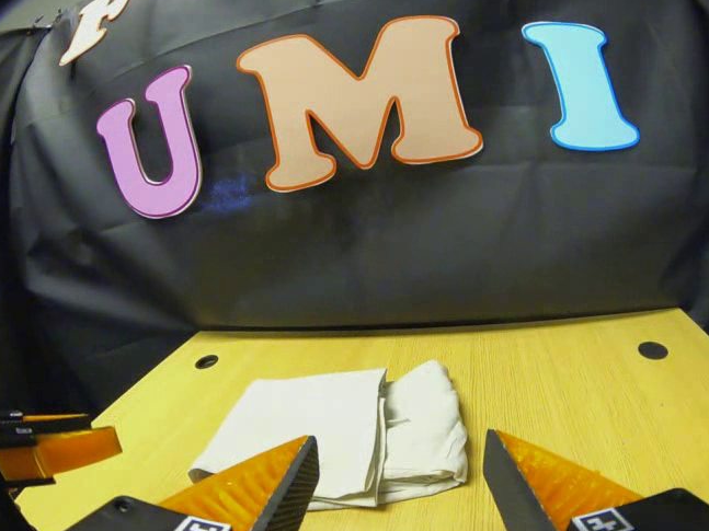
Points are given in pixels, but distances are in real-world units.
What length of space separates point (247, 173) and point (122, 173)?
10.81 inches

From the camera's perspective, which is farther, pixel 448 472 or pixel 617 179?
pixel 617 179

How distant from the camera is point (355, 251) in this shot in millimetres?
558

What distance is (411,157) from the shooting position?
0.481 m

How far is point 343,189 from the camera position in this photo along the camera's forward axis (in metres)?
0.519

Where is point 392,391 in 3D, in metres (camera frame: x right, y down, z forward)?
(0.048, 0.189, 0.434)

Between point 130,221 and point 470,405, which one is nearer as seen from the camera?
point 470,405

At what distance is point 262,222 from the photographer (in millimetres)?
564

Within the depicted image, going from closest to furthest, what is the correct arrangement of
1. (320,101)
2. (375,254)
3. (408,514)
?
(408,514) → (320,101) → (375,254)

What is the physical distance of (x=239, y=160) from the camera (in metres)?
0.520

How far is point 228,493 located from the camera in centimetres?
8.8

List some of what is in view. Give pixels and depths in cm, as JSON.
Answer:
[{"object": "folded trousers", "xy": [351, 428], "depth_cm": 36.7}, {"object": "table", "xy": [625, 417], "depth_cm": 28.3}]

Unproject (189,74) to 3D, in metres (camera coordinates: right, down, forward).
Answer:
(-0.285, -0.364, 0.453)

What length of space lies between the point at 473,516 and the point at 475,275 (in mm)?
392

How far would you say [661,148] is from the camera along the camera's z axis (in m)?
0.361

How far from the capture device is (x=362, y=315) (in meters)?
0.606

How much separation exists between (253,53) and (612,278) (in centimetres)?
71.0

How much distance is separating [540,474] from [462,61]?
541 mm
